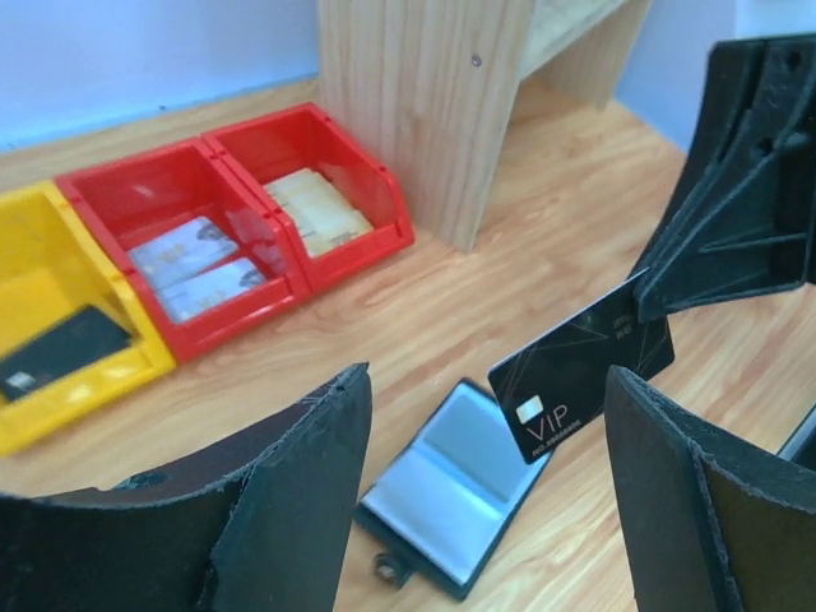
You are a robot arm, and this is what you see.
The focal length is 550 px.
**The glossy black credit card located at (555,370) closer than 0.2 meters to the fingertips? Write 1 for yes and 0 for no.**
1

